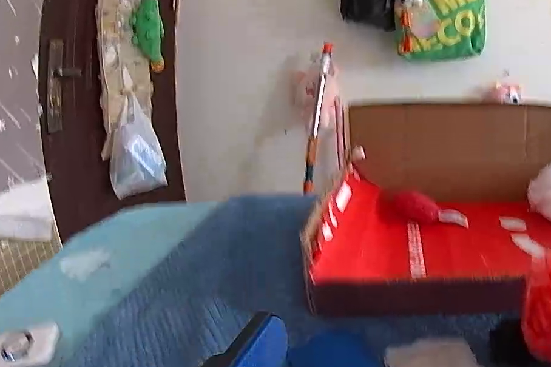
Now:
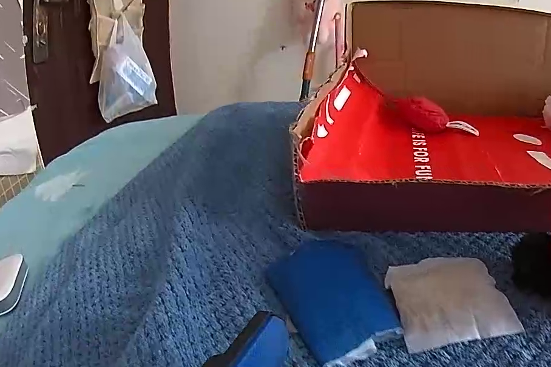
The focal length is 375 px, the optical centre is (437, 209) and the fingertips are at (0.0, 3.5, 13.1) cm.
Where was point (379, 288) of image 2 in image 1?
out of view
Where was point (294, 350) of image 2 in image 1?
out of view
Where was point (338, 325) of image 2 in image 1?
out of view
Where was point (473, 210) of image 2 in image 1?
[459, 299]
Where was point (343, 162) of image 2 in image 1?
[348, 263]
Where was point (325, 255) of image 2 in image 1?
[336, 342]
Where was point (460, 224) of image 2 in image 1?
[449, 310]
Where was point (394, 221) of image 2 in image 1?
[392, 312]
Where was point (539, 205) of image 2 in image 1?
[513, 293]
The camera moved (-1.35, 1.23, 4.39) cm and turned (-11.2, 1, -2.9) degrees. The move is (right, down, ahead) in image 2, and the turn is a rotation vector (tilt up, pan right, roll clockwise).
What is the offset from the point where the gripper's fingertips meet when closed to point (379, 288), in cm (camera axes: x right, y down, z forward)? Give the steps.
In image 1: out of view, so can't triangulate
Depth: about 17.7 cm
Right of the camera = (x - centre x) * depth / focal length = (379 - 437) * 17.7 / 375 = -2.7 cm
Down from the camera = (y - centre y) * depth / focal length = (288 - 209) * 17.7 / 375 = 3.7 cm
From the fingertips = (right, down, depth) - fingertips = (-2.7, 3.7, 17.7) - (0.0, 3.5, 13.1) = (-2.7, 0.2, 4.6) cm
Would closing now pinch that exact spot? no
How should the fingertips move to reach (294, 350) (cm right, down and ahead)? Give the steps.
In image 1: out of view, so can't triangulate
Depth: about 14.2 cm
Right of the camera: about -6.1 cm
Down from the camera: about 6.0 cm
From the fingertips = (right, down, depth) - fingertips = (-6.1, 6.0, 14.2) - (0.0, 3.5, 13.1) = (-6.1, 2.5, 1.1) cm
Would closing now pinch that exact spot? no
